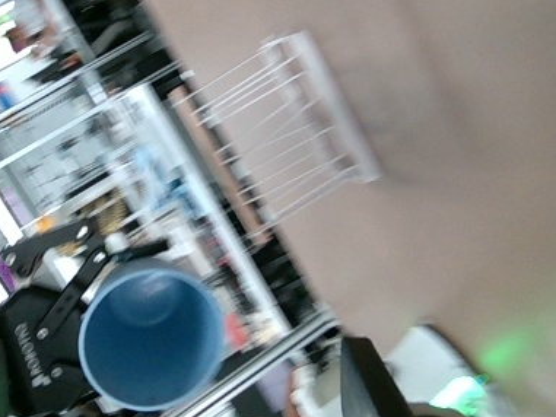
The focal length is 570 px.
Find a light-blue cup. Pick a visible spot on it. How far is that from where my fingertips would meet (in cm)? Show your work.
Where the fingertips would meet: at (173, 347), depth: about 16.4 cm
Light-blue cup: at (134, 372), depth: about 31.1 cm
Ahead = object depth - fingertip depth = 31.1 - 16.4 = 14.7 cm
Right of the fingertips: about -3.1 cm
Down from the fingertips: about 6.8 cm
Straight-line distance = sqrt(ahead^2 + right^2 + down^2) = sqrt(14.7^2 + (-3.1)^2 + 6.8^2) = 16.5 cm
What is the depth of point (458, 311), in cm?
80.1
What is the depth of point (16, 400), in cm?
34.3
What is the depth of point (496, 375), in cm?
80.4
